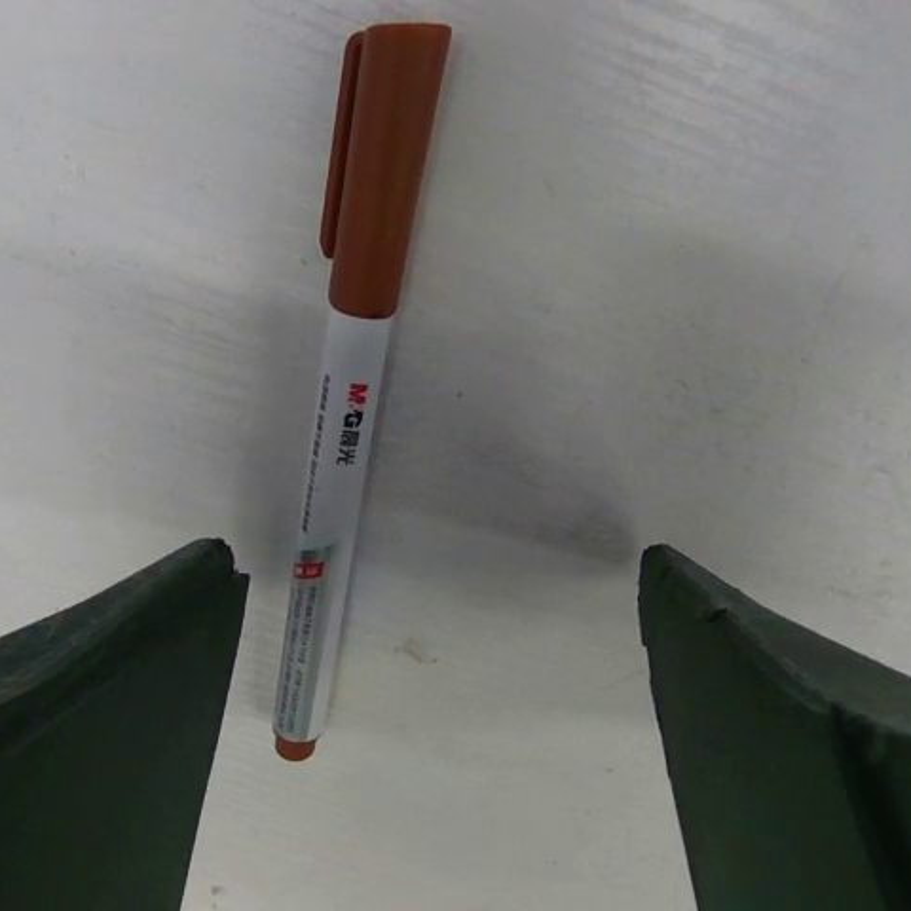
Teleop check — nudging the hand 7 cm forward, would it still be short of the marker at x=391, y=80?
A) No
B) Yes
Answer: A)
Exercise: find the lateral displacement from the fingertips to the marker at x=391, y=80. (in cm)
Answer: 0.5 cm to the left
